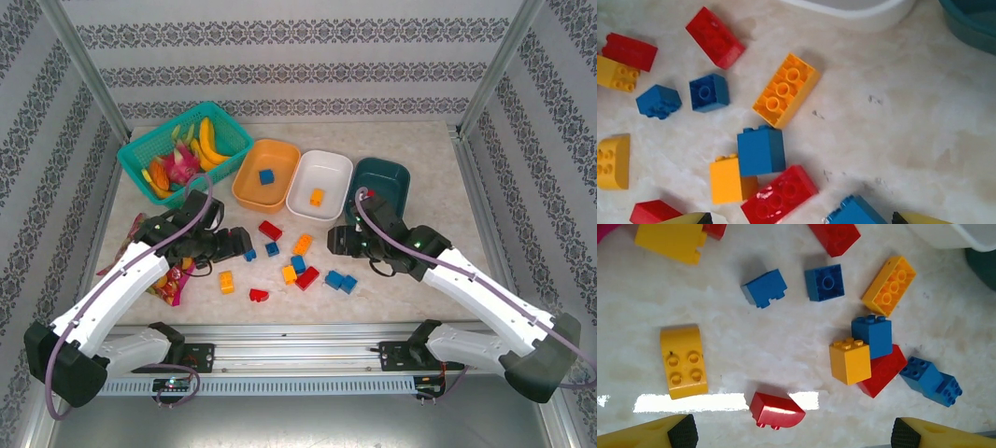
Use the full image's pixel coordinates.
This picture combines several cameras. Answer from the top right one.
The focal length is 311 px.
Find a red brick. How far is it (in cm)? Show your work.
Position in the image: (779, 198)
Edge pixels: (749, 220), (808, 175)
Span in pixels = √((808 - 749)² + (220 - 175)²) = 74 px
True span ≈ 6.6 cm
Distance = focal length × true span / span in pixels = 311 × 6.6 / 74 = 27.7 cm
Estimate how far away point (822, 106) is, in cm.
28.9
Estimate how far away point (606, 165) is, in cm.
34.4
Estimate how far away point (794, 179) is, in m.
0.265
